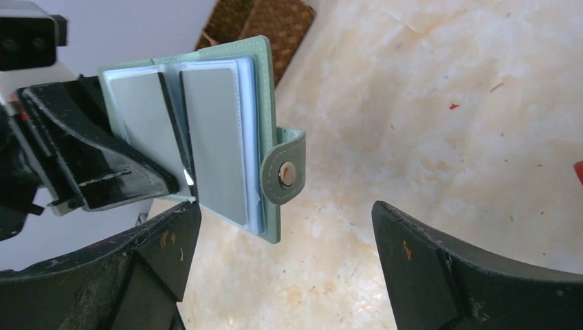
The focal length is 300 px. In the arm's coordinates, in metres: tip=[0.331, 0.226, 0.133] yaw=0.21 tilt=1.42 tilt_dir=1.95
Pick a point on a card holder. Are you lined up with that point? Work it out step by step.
Card holder: at (282, 140)
Spot straight below the gripper: (283, 207)
Error right in the picture ≈ 0.013 m
Error up in the picture ≈ 0.028 m
Picture right, in the arm's axes = (cos(yaw), sin(yaw)) = (cos(0.21), sin(0.21)) = (0.978, 0.208)
Picture up, in the arm's axes = (-sin(yaw), cos(yaw)) = (-0.208, 0.978)
Move = error right * picture right + error up * picture up = 0.013 * (0.978, 0.208) + 0.028 * (-0.208, 0.978) = (0.007, 0.030) m
Target = tip + move = (0.331, 0.226) + (0.007, 0.030) = (0.338, 0.256) m
Distance to move = sqrt(0.007^2 + 0.030^2) = 0.031 m
Lined up (within 0.02 m)? 0.031 >= 0.02, so no
